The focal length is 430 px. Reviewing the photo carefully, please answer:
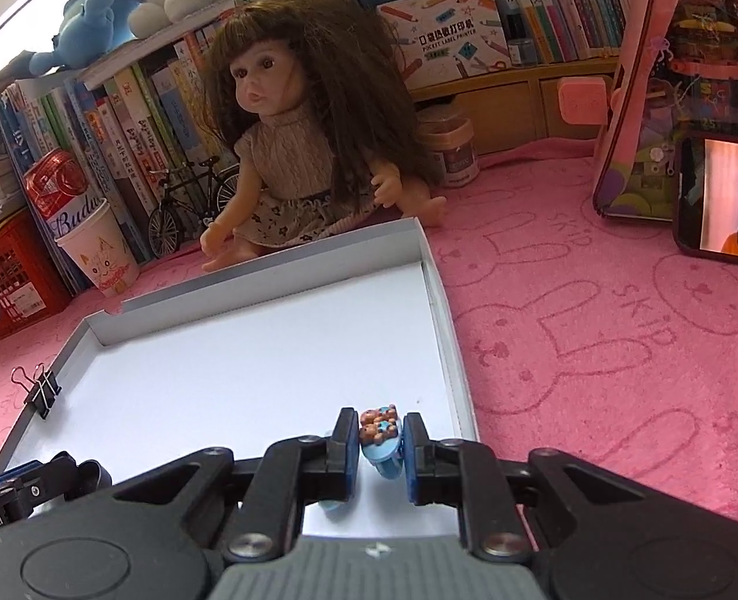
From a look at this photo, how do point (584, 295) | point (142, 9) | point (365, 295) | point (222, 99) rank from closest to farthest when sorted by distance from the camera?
point (584, 295)
point (365, 295)
point (222, 99)
point (142, 9)

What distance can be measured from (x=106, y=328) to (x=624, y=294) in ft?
1.296

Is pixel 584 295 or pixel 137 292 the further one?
pixel 137 292

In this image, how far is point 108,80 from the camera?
39.3 cm

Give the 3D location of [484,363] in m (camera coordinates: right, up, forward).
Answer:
(0.058, -0.032, 0.211)

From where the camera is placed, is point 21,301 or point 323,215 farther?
point 21,301

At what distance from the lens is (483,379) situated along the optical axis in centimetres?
20.3

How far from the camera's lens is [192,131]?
1.482ft

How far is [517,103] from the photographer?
1.291 feet

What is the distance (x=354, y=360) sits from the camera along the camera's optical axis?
0.237 m

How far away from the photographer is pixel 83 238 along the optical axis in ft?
1.288

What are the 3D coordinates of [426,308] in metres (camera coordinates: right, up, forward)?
(0.034, -0.005, 0.255)

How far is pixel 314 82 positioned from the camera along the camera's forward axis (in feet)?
1.038

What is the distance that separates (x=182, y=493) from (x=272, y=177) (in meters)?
0.348

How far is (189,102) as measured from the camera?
0.434 m

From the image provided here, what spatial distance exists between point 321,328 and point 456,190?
201 millimetres

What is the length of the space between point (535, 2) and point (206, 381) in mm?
462

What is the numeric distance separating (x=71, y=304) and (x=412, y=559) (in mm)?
598

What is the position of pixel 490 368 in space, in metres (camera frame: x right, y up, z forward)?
(0.060, -0.034, 0.207)

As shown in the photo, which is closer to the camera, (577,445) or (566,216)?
(577,445)

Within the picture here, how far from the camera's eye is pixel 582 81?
267 mm

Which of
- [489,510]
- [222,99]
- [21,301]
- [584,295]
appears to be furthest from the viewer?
[21,301]

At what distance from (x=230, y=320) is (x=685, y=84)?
360 millimetres
